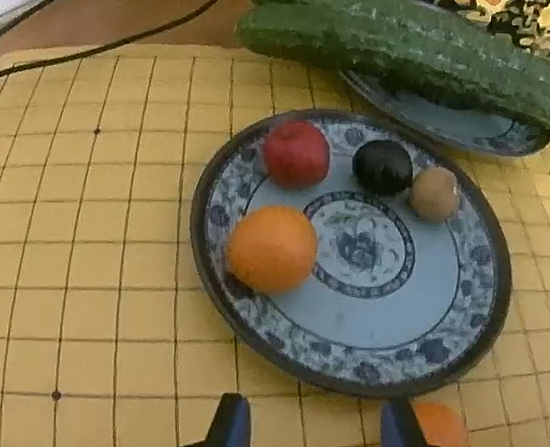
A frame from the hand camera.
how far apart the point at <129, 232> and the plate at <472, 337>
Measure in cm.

15.6 centimetres

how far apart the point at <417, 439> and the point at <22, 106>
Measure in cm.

25.4 centimetres

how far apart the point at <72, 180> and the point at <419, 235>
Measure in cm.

16.9 centimetres

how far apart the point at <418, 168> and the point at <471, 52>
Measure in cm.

8.0 centimetres

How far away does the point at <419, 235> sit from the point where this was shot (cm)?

21.7 centimetres

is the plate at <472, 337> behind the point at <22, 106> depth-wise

no

